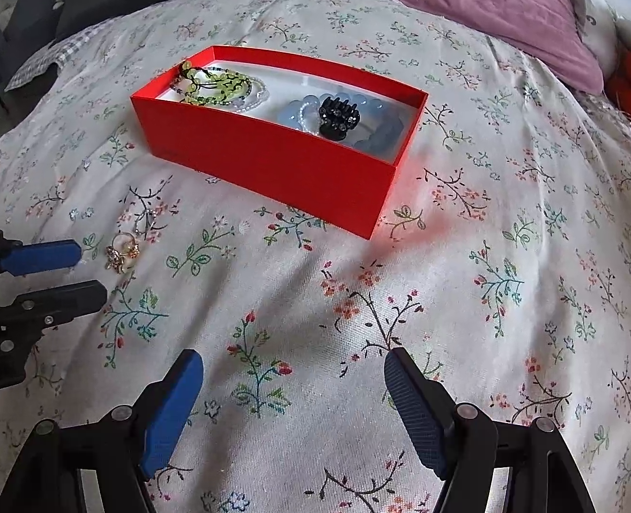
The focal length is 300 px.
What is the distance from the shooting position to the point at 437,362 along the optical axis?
0.432 ft

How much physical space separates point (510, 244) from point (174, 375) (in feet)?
0.658

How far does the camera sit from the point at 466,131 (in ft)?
0.735

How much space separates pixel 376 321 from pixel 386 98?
0.472 feet

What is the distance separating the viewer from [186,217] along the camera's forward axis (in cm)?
16.9

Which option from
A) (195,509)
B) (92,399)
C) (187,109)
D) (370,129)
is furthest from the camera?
(370,129)

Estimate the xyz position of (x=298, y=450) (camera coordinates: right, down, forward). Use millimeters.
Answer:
(-6, 83, 107)

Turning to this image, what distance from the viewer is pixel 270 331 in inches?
5.42

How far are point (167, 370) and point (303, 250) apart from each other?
0.095 m

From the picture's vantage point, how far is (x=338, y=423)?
115mm

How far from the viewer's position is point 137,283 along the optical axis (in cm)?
14.7

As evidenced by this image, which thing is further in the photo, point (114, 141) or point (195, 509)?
point (114, 141)

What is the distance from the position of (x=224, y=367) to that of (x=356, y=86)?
193 mm

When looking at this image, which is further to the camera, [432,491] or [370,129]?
[370,129]

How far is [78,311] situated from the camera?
0.112 meters

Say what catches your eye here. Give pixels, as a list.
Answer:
- green bead necklace (216, 83)
- pale blue bead bracelet (369, 125)

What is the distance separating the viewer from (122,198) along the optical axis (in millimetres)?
174

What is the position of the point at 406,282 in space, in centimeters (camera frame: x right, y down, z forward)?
(4.7, 1.3, 14.8)
